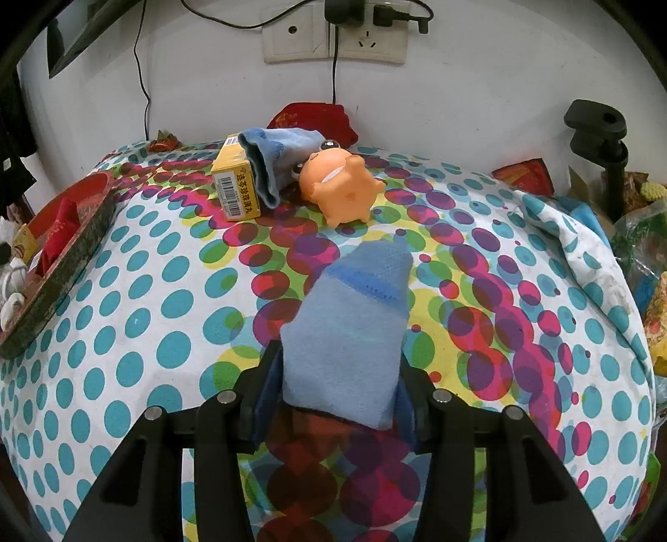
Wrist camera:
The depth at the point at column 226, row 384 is 12 cm.
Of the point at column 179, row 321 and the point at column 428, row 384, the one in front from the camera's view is the point at column 428, row 384.
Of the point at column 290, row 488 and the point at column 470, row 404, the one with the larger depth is the point at column 470, row 404.
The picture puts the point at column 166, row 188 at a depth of 25 cm.
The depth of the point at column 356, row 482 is 9 cm.
